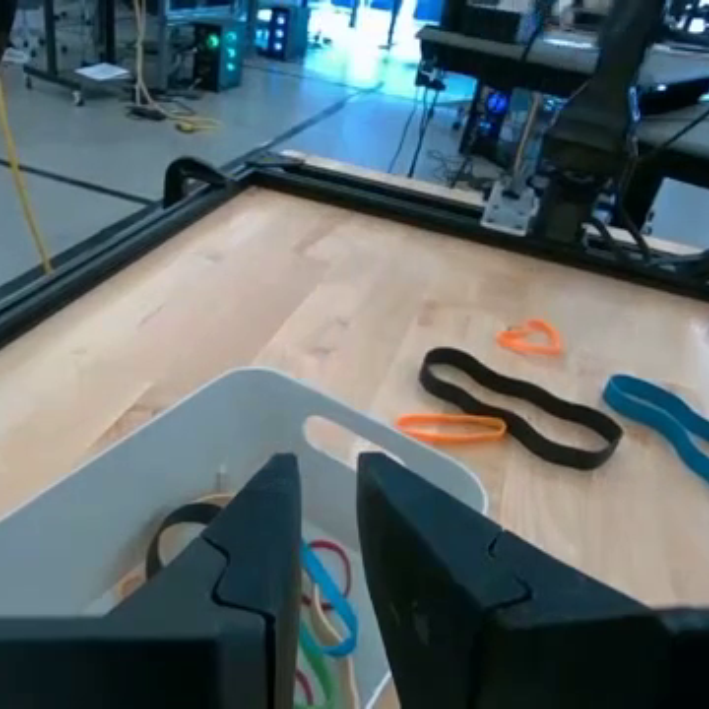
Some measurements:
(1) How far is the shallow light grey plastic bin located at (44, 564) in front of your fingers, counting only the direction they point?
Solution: 11.3 cm
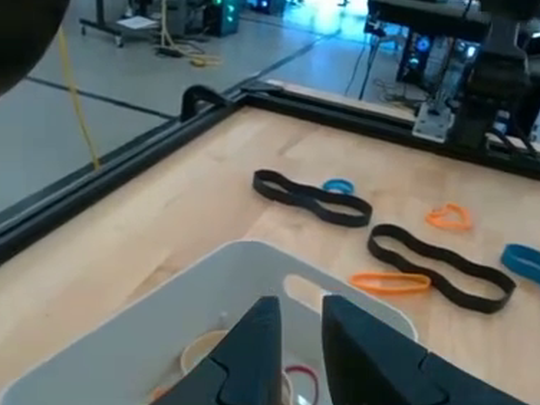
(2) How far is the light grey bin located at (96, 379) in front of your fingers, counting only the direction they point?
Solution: 11.3 cm
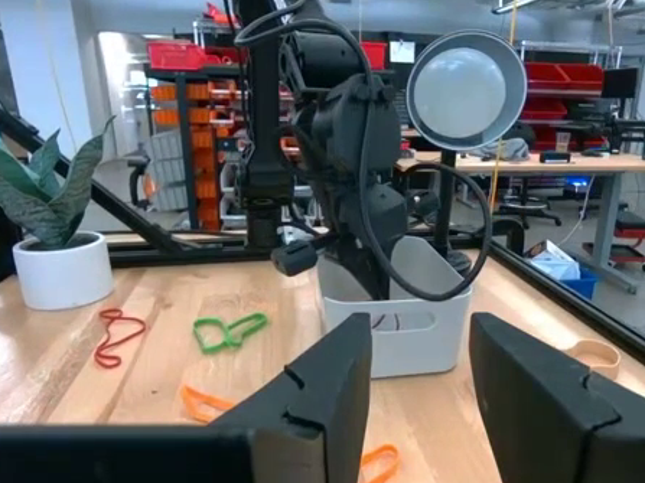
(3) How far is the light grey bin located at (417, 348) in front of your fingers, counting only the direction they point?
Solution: 27.5 cm
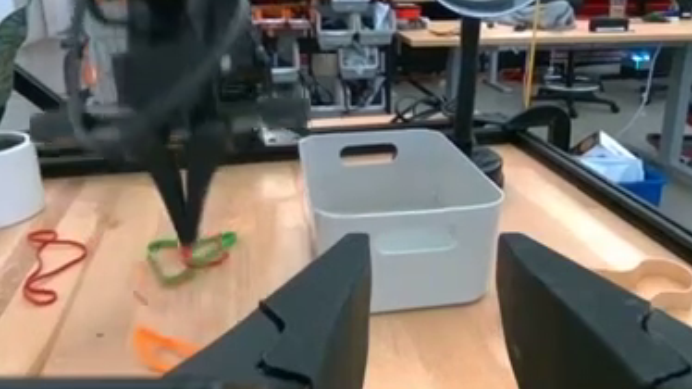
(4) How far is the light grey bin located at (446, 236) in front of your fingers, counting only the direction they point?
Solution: 27.6 cm
